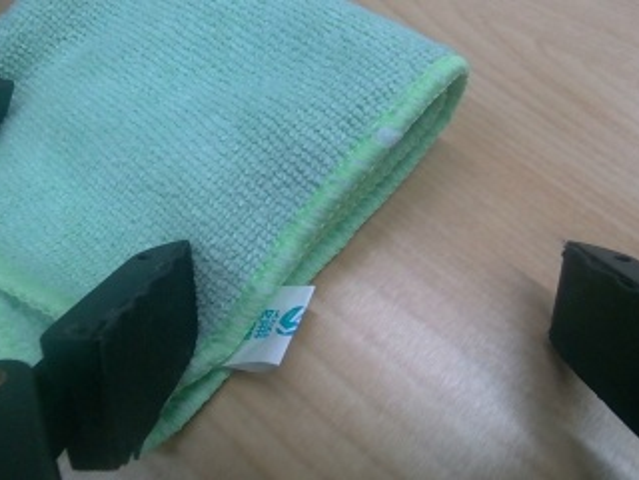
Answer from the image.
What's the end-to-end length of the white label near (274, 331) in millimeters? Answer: 23 millimetres
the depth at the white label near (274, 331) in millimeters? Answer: 88 millimetres
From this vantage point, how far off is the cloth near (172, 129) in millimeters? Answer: 99 millimetres
